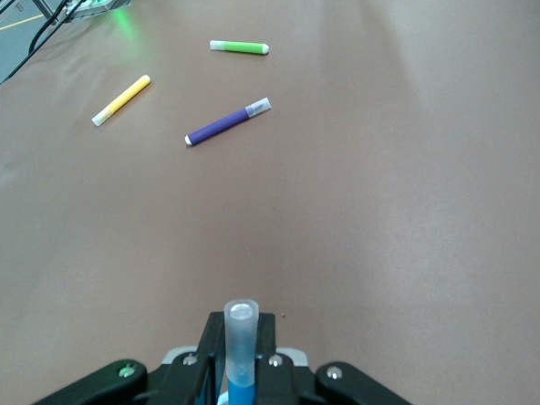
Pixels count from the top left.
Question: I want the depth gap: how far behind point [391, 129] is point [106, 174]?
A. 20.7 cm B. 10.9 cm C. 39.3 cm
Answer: B

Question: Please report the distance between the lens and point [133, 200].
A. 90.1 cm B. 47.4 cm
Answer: B

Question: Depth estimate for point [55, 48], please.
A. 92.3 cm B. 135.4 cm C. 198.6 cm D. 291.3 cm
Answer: A

